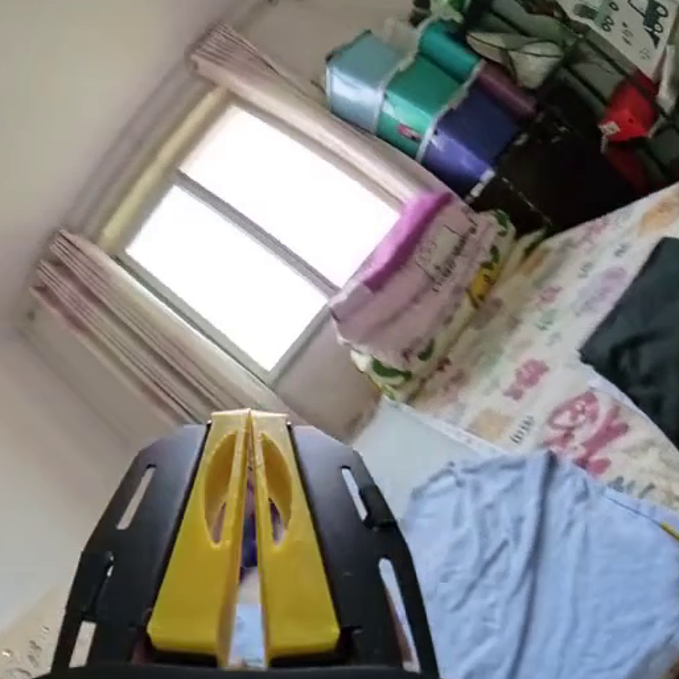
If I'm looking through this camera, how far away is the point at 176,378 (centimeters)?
223.1
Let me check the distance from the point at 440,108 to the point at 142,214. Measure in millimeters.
2173
